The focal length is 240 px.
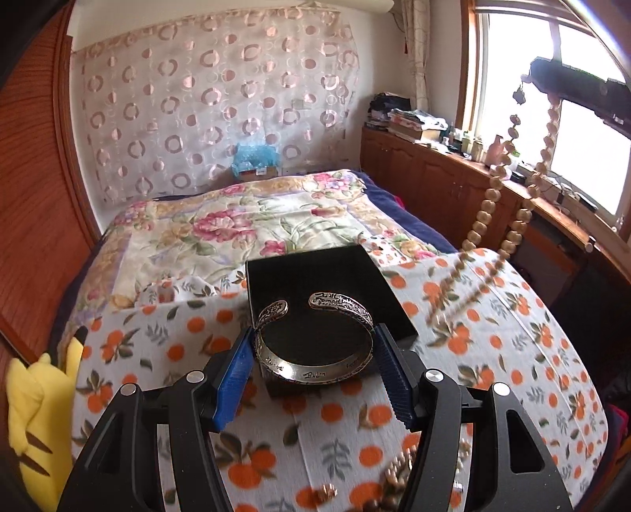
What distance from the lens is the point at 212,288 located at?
1.840 ft

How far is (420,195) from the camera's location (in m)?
1.543

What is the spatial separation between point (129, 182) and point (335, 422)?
211.8cm

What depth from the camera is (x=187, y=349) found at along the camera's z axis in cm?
21.9

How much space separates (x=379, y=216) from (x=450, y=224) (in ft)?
2.145

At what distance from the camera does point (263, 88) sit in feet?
4.753

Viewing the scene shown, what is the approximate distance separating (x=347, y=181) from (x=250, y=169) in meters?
0.805

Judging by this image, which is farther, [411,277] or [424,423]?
[411,277]

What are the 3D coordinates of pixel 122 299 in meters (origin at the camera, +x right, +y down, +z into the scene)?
(-0.583, 0.096, 0.559)

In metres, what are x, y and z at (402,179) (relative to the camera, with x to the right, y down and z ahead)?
(0.663, -0.676, 1.669)

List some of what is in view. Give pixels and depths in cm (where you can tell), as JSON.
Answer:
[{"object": "pink-floral quilt", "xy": [237, 221], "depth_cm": 97.8}, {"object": "engraved silver bracelet", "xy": [316, 343]}, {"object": "box", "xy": [316, 276], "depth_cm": 26.9}, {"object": "yellow plush", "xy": [36, 414]}, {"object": "cloth", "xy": [532, 335]}]

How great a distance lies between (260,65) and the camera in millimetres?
1305

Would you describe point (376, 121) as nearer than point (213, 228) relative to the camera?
No

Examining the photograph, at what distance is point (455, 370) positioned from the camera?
0.209m

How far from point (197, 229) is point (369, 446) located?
99.1 centimetres

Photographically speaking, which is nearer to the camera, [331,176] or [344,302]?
[344,302]

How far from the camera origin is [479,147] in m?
1.186

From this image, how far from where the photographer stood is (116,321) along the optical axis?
0.230 metres
